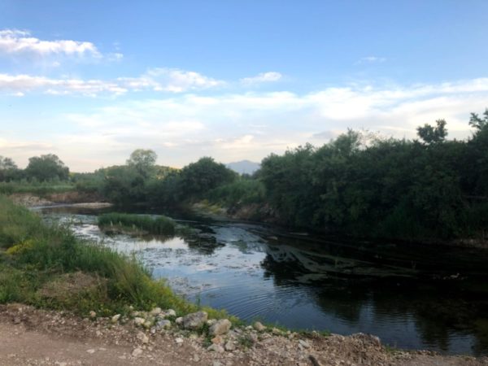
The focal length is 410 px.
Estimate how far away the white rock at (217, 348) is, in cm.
675.8
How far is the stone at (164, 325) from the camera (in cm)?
746.5
